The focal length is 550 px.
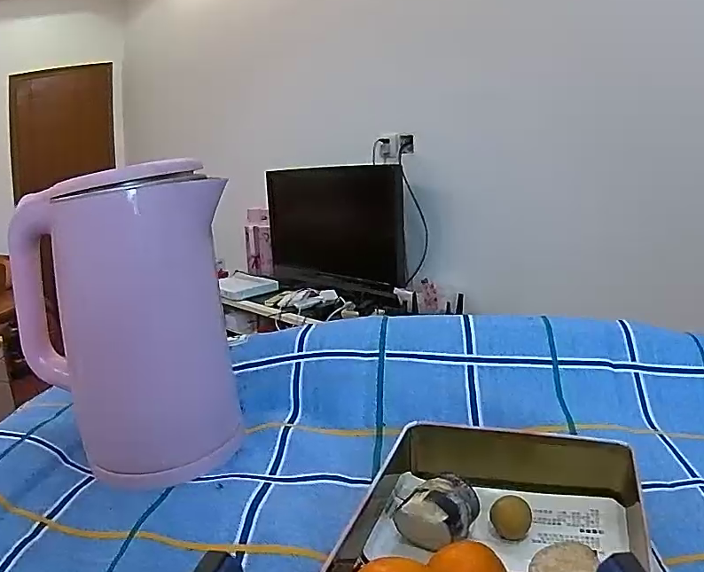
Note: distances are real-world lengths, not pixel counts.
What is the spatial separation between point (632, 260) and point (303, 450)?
1.335m

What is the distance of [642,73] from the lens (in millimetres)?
1309

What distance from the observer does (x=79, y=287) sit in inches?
13.64

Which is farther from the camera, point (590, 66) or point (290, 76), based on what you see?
point (290, 76)

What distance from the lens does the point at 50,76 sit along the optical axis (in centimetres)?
364.9

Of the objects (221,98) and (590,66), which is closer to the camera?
(590,66)

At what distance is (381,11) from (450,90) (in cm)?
49.7

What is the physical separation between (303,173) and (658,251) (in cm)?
139.7

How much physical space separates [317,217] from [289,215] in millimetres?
189

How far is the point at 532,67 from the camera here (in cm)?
156.3

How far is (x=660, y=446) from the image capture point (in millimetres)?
362

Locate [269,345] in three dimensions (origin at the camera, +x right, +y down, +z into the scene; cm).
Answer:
(-7.9, 5.6, 52.3)

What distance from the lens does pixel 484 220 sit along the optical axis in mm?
1793

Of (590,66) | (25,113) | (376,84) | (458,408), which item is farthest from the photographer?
(25,113)

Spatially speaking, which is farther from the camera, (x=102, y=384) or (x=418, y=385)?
(x=418, y=385)

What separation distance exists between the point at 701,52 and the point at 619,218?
1.850ft

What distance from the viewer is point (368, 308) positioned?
6.324 feet

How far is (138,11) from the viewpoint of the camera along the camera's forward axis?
369.3 cm

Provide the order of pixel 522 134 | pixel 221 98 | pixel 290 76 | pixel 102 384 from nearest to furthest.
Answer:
1. pixel 102 384
2. pixel 522 134
3. pixel 290 76
4. pixel 221 98

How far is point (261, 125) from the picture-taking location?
265.8 centimetres

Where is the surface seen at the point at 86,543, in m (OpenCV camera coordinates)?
(-0.179, 0.154, 0.297)

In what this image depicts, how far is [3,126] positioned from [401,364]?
427.8cm

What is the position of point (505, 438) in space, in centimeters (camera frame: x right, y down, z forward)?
(9.8, 9.6, 32.8)
